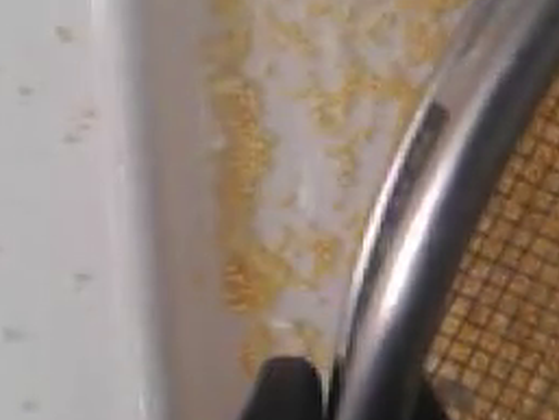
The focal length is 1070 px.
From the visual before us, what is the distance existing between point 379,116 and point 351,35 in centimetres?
1.5

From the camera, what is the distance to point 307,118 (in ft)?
0.621

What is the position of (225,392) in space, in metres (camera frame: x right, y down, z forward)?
(-0.010, 0.032, 0.192)

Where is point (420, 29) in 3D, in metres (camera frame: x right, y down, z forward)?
(0.025, -0.032, 0.188)

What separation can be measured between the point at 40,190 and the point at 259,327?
0.150ft

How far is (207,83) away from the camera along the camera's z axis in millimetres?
186

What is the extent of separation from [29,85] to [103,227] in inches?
1.10

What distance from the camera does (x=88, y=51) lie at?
0.616ft

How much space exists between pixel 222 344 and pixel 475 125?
11.3cm

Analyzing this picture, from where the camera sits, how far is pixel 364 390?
92 millimetres

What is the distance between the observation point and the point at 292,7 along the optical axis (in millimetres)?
187

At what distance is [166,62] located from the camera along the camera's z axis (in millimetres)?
187

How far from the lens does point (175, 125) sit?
0.188 meters

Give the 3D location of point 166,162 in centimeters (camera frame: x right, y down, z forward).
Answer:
(-2.0, -0.9, 19.0)

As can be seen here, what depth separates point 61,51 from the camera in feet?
0.615

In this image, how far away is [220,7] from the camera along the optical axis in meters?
0.185
